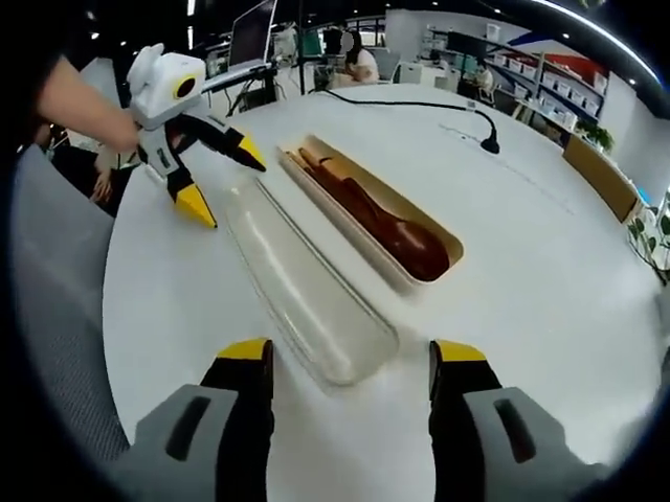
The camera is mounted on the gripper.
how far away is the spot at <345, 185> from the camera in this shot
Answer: about 0.203 metres
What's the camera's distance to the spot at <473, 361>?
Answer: about 0.075 metres
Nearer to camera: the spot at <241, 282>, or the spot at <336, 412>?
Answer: the spot at <336, 412>
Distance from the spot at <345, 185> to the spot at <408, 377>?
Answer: about 0.167 metres
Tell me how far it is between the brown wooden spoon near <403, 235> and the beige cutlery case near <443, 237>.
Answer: about 0.029 metres
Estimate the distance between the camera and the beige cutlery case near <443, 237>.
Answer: about 0.147 metres
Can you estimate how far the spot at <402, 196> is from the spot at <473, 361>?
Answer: about 0.131 metres
